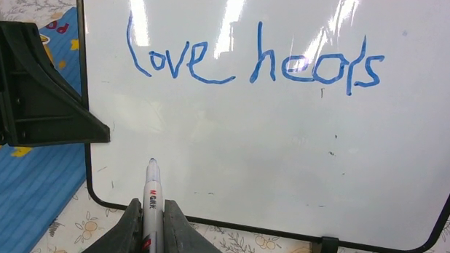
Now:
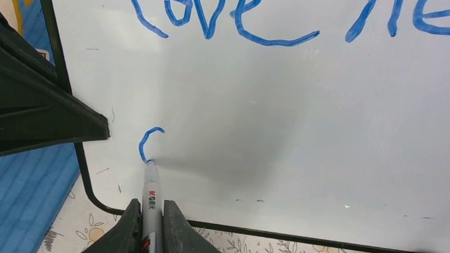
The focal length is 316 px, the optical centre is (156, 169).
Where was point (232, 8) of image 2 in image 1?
[187, 61]
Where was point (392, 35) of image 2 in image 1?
[273, 80]
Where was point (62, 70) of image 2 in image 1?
[85, 94]
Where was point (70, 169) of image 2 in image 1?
[77, 176]
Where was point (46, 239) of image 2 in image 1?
[50, 228]
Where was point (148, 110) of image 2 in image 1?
[137, 122]
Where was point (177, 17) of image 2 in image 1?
[157, 65]
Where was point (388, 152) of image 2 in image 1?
[287, 154]
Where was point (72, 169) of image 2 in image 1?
[78, 176]
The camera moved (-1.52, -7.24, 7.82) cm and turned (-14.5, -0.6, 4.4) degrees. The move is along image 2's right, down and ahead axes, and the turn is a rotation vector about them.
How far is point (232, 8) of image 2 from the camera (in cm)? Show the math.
In image 1: (187, 61)
Lens distortion: small
With the camera's turn undone = (187, 61) rotated by (14.5, 0.6, -4.4) degrees = (182, -42)
Parallax in x = 182 - 232 = -50 px
Pixels from centre = 182 - 156 = 26 px
Depth = (focal length · move right - pixels from centre · move ahead) / parallax = (316 · (-1.52) - 26 · 7.82) / (-50) = (-480.32 - 203.32) / (-50) = -683.64 / (-50) = 13.7 cm
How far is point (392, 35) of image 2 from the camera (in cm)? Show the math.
In image 1: (273, 80)
Lens distortion: small
With the camera's turn undone = (273, 80) rotated by (14.5, 0.6, -4.4) degrees = (280, -26)
Parallax in x = 280 - 392 = -112 px
Pixels from centre = 280 - 156 = 124 px
Depth = (focal length · move right - pixels from centre · move ahead) / parallax = (316 · (-1.52) - 124 · 7.82) / (-112) = (-480.32 - 969.68) / (-112) = -1450 / (-112) = 12.9 cm
